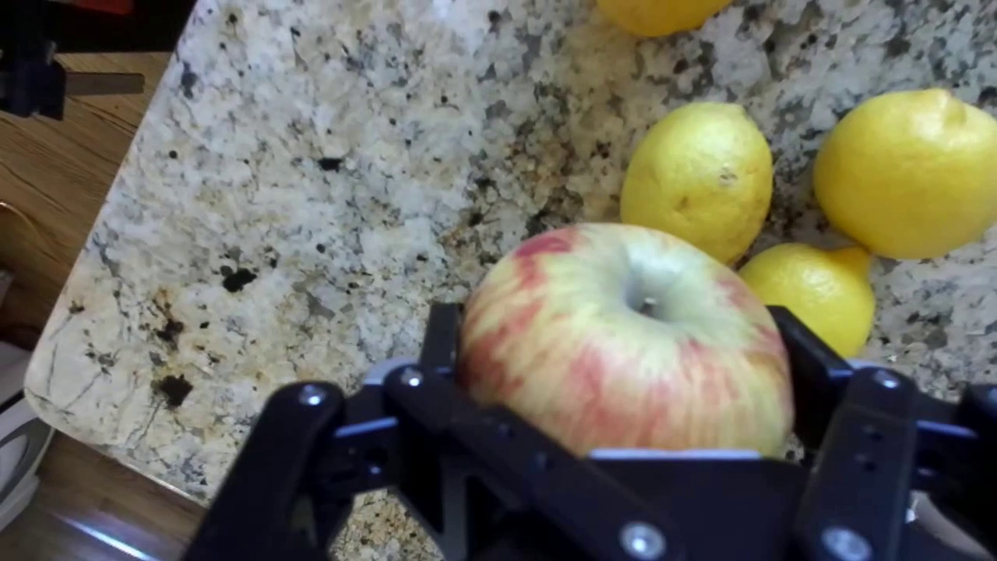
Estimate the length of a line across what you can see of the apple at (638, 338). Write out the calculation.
True span ≈ 7.5 cm
Edges: (461, 340), (779, 338)
Apparent span = √((779 - 461)² + (340 - 338)²) = 318 px
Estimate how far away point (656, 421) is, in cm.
11.0
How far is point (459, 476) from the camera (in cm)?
9.4
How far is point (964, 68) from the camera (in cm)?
23.9
